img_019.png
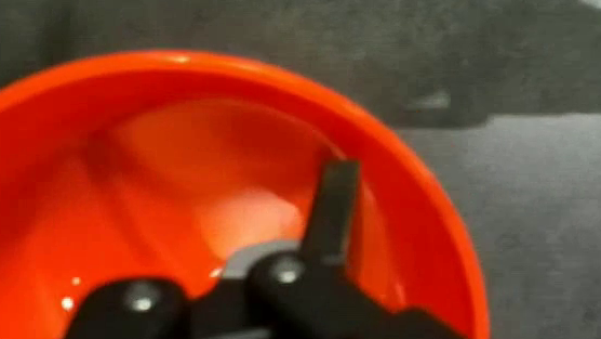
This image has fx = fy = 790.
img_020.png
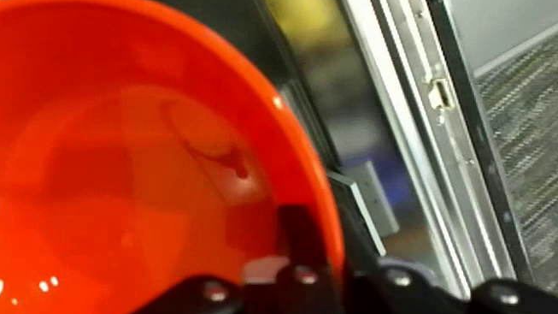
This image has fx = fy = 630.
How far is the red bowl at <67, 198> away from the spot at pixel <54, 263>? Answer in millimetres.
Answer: roughly 22 millimeters
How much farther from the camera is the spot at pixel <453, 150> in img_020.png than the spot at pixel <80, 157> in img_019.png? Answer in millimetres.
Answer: 409 millimeters
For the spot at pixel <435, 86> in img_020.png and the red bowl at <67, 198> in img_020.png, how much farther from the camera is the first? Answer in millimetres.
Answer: roughly 403 millimeters
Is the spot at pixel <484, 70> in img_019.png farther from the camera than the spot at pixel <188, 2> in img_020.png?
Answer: no
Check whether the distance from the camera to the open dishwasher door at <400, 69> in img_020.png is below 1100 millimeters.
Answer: yes
